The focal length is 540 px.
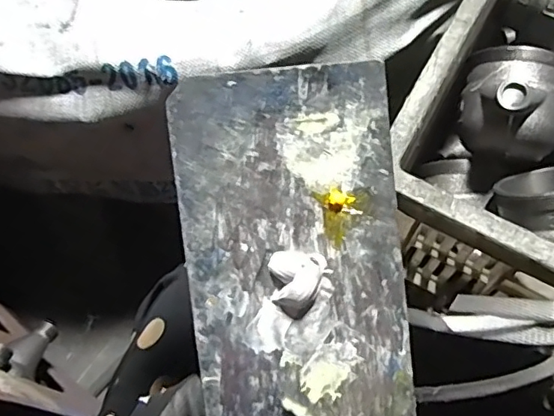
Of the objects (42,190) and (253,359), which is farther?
(42,190)

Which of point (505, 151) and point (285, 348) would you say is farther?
point (505, 151)

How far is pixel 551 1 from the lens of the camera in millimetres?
411

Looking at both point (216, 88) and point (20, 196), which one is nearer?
point (216, 88)

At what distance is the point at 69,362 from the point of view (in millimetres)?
862

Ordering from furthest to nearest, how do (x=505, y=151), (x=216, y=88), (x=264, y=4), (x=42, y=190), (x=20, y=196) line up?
(x=20, y=196)
(x=42, y=190)
(x=264, y=4)
(x=505, y=151)
(x=216, y=88)

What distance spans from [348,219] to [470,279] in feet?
0.52

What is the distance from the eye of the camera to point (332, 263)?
305 mm

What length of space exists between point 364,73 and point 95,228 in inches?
25.50

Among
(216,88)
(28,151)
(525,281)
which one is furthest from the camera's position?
(28,151)

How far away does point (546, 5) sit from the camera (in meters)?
0.41

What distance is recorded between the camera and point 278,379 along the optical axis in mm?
309

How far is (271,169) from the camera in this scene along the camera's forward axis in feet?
0.96

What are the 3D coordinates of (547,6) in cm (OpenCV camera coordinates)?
(21.9, -16.3, 41.3)

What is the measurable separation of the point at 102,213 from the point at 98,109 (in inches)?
13.91

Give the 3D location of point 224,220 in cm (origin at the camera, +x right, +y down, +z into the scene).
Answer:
(-2.7, 0.6, 29.3)

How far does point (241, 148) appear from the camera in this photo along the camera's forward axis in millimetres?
288

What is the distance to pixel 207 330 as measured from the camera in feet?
0.98

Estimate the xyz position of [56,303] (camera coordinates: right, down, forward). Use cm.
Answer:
(-33.1, 14.2, 85.7)

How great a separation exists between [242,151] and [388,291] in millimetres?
116

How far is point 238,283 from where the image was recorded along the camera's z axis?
0.30 m

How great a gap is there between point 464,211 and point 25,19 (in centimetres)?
42.8

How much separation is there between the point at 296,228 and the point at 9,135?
0.41 metres
